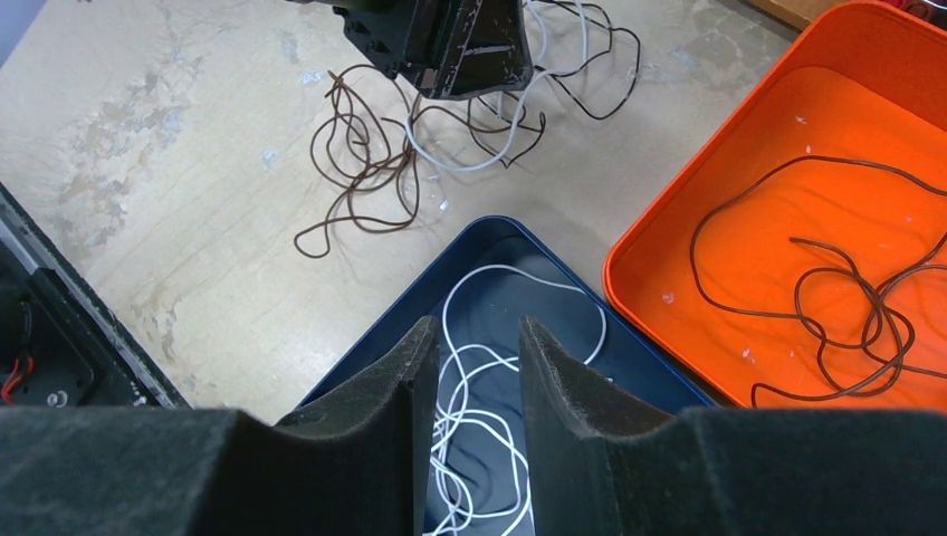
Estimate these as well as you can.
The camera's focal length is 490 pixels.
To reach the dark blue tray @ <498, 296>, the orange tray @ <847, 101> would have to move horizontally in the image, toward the left.
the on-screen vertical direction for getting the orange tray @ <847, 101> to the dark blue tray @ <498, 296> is down
